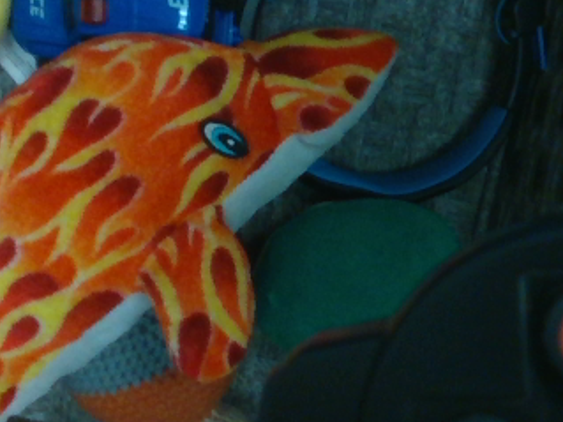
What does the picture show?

A plush toy with an orange, red and yellow flame pattern lies among other items, including a green rounded object, a blue and black band, and a dark object in the lower right corner.

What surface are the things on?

They are lying on a greyish, textured surface that looks like fabric or carpet.

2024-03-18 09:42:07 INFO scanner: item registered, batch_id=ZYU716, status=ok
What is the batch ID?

ZYU716

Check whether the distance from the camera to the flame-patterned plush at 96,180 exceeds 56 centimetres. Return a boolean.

false

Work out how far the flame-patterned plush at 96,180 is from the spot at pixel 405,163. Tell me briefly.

16.5 centimetres or so.

